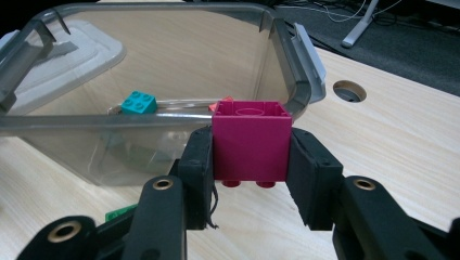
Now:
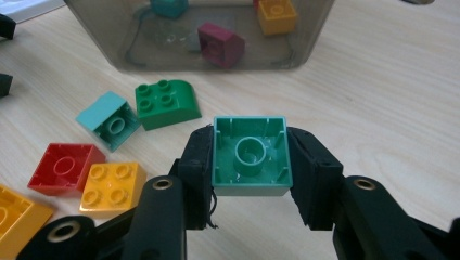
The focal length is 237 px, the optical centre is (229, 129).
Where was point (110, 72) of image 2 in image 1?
[83, 184]
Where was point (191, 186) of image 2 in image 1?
on the gripper
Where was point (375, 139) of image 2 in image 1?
[312, 250]
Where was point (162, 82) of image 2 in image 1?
[129, 208]
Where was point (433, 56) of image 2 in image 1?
[362, 158]
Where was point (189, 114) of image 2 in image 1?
hidden
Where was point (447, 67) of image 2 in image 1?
[372, 170]
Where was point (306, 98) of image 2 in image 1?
[256, 208]
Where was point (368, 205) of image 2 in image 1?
on the gripper
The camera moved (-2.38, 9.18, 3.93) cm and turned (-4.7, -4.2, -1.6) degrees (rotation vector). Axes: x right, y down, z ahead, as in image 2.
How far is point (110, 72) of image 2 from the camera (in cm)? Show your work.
In image 1: (83, 184)
Lens distortion: small
With the camera's turn undone = (83, 184) rotated by (4.7, 4.2, 1.6) degrees = (107, 158)
Shift in y = 158 − 72 = 86 px
Pixels from centre = 158 − 129 = 29 px
Depth = (focal length × move down − pixels from centre × move ahead) ÷ shift = (237 × 9.18 − 29 × 3.93) ÷ 86 = (2175.66 − 113.97) ÷ 86 = 2061.69 ÷ 86 = 24.0 cm
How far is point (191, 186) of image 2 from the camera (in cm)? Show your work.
In image 1: it moves with the camera, so can't triangulate
Depth ≈ 7.3 cm
